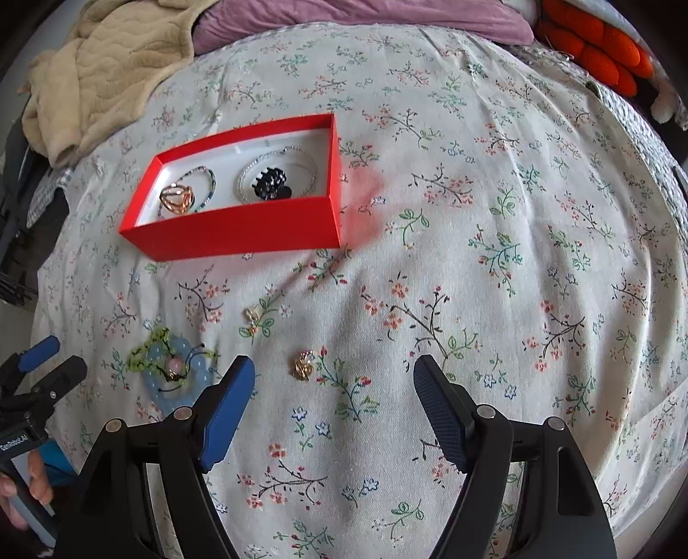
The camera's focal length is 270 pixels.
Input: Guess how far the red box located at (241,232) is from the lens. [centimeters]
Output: 17.0 cm
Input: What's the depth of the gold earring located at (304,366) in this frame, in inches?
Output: 6.5 in
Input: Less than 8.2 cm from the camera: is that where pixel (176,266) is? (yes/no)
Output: No
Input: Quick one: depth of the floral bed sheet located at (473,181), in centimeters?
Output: 19.1 cm
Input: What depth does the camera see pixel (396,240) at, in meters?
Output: 0.179 m
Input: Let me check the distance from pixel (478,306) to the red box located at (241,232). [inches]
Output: 6.6 in
